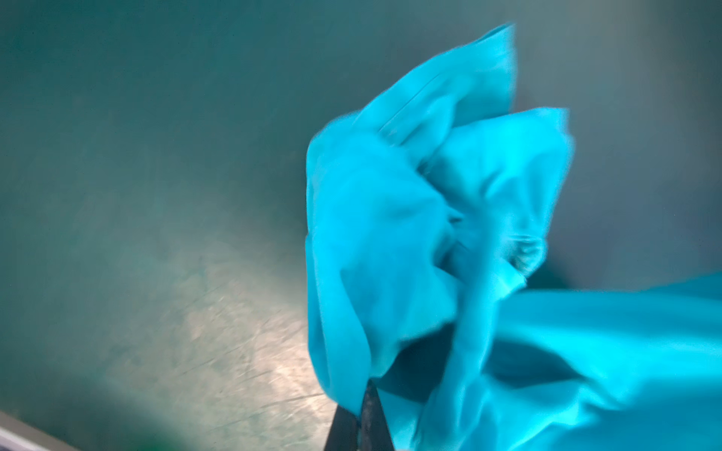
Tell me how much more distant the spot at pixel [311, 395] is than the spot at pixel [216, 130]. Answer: Roughly 1 inch farther from the camera.
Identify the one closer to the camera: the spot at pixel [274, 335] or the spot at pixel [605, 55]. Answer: Going with the spot at pixel [274, 335].
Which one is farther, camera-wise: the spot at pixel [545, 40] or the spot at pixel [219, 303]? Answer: Farther: the spot at pixel [545, 40]
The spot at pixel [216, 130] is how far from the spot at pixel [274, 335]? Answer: Around 6 inches, point to point.
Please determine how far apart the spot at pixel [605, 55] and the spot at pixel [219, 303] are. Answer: Roughly 15 inches.
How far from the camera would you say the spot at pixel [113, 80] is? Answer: Roughly 6 inches from the viewpoint.
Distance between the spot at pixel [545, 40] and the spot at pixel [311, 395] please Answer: I'd say 13 inches.
